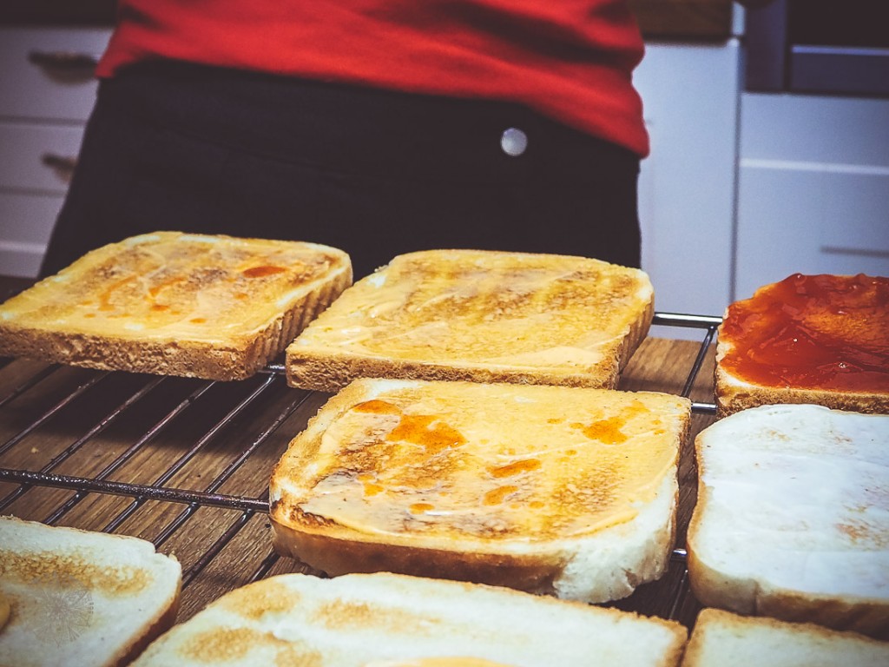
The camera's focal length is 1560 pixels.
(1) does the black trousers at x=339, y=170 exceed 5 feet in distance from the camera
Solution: no
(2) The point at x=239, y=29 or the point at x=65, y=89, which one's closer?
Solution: point at x=239, y=29
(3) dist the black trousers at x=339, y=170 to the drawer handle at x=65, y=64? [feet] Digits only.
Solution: 1.8
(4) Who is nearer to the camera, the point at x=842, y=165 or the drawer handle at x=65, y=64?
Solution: point at x=842, y=165
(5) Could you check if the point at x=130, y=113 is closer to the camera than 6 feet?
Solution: yes
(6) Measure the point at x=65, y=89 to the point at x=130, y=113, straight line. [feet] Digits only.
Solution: 1.6
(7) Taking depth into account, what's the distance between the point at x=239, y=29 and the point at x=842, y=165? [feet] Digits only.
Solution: 1.8
